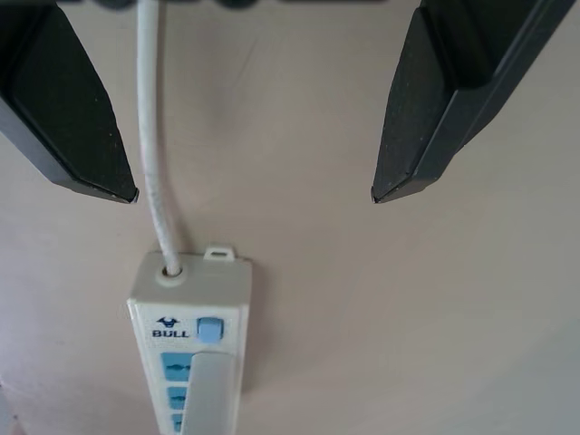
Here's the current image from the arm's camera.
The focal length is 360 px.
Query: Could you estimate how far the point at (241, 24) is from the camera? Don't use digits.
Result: five inches
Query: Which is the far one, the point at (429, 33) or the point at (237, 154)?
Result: the point at (237, 154)
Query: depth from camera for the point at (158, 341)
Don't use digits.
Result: seven inches
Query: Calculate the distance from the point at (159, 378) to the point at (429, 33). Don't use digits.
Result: nine inches
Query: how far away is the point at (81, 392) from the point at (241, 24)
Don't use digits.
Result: twelve inches
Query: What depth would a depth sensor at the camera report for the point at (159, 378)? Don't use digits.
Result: eight inches
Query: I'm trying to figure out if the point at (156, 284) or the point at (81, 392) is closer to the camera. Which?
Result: the point at (156, 284)
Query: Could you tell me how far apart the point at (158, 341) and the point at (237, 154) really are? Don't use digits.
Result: four inches
